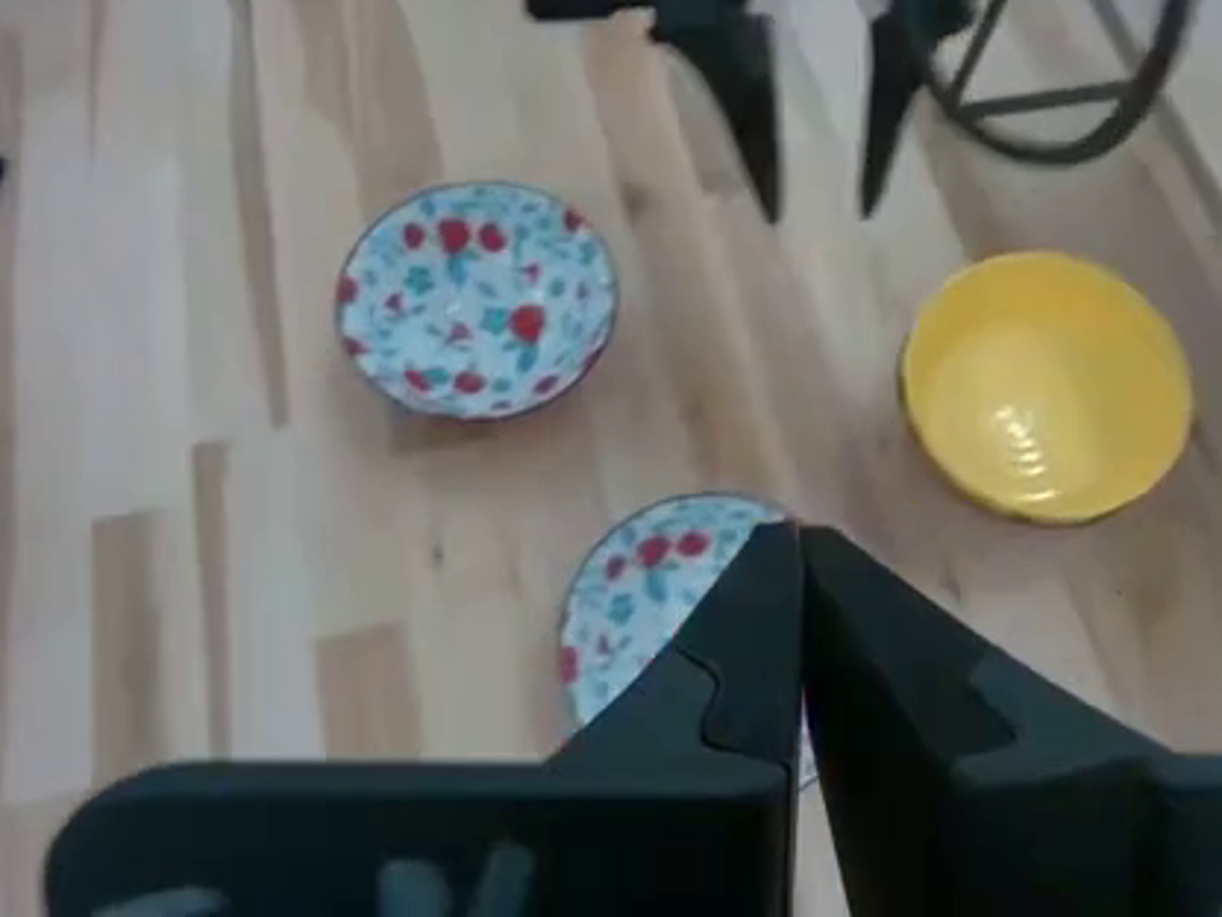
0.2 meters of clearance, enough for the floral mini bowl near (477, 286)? Yes
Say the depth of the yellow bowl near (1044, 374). 0.447 meters.
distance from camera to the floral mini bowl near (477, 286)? About 0.464 meters.
